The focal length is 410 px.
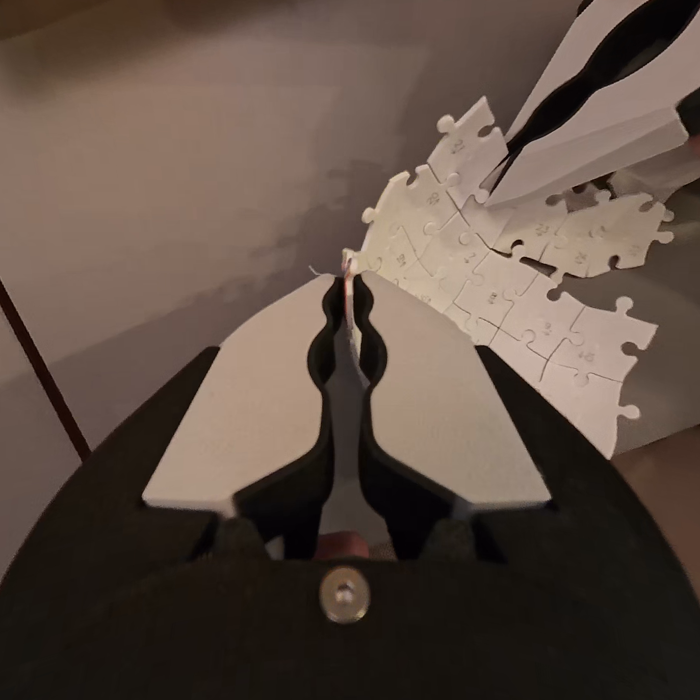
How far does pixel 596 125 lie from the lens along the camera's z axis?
119 mm

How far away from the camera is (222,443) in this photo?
0.242ft

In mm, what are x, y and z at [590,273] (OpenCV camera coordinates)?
(108, -35, 182)

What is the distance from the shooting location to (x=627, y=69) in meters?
0.131

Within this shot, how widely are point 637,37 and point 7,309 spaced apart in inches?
10.64

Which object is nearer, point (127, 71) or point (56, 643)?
point (56, 643)

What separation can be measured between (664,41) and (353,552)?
0.725 ft

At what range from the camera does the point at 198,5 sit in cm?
15.0

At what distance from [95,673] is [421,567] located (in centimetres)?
3.7

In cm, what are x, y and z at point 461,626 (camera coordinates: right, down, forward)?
(1.3, 3.1, 5.0)

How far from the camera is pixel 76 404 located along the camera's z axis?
0.624 ft

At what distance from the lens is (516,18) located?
15.7 centimetres

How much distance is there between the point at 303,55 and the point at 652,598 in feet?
0.628

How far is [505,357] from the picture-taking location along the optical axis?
0.590 ft

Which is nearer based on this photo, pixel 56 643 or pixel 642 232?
pixel 56 643

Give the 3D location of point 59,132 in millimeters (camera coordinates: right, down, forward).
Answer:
(-119, -90, 160)

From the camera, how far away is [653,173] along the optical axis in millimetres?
144

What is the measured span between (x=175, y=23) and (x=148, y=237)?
86 millimetres

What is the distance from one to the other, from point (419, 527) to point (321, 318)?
0.169 feet

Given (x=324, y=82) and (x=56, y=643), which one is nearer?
(x=56, y=643)

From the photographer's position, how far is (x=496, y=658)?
0.048 metres
